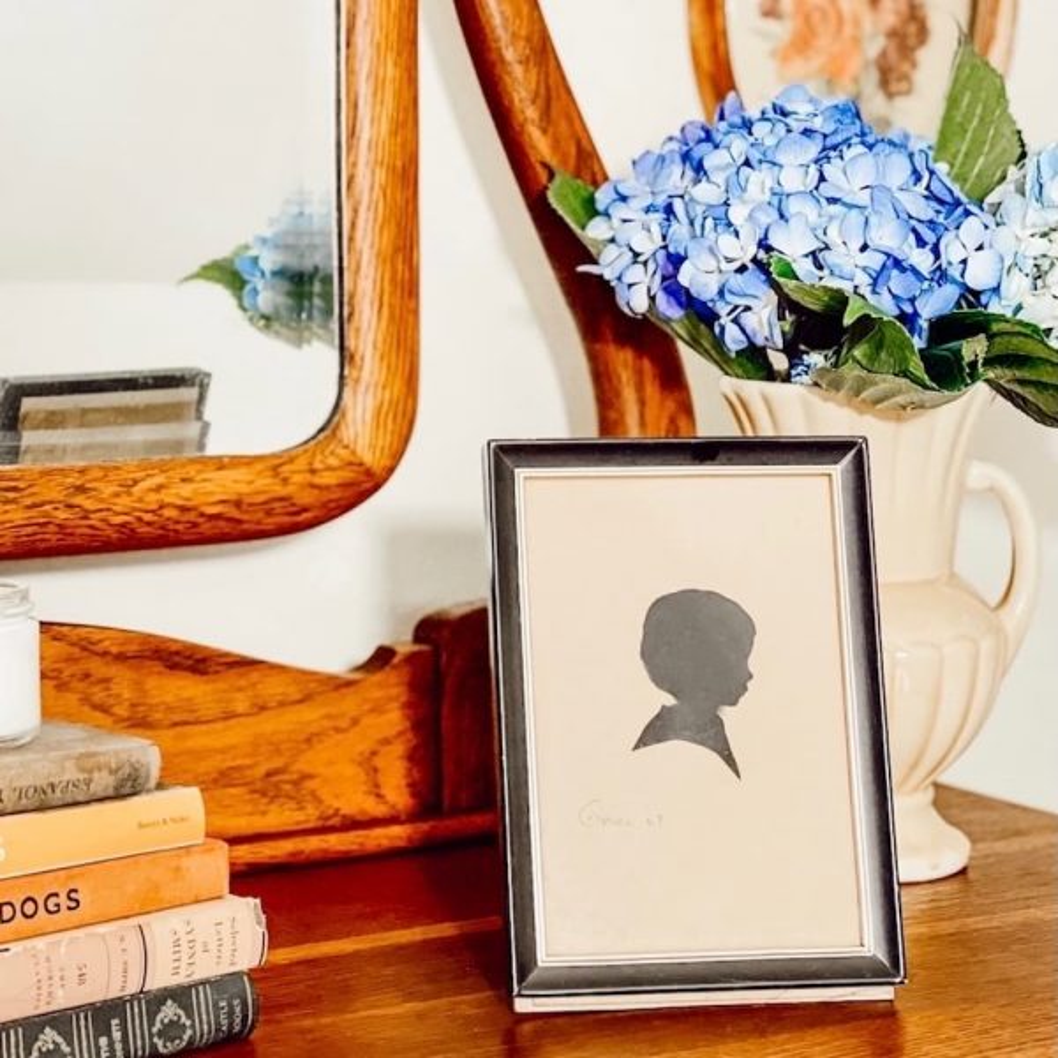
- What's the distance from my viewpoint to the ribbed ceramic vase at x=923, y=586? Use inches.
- Approximately 43.4 in.
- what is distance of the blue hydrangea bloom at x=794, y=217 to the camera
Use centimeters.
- Approximately 103.5 cm.
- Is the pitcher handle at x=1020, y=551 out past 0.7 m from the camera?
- Yes.
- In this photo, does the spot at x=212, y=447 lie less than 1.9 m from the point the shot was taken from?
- Yes.
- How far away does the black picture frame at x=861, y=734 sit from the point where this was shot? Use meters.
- Approximately 0.989 m.
